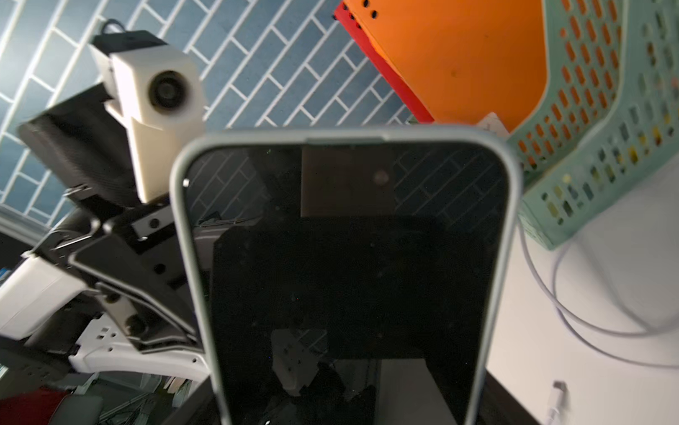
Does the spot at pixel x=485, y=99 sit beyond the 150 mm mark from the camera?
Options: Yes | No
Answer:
Yes
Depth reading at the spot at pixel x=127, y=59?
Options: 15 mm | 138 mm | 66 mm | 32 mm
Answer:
138 mm
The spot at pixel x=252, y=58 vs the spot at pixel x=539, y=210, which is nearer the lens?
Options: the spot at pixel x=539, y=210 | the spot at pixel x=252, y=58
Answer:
the spot at pixel x=539, y=210
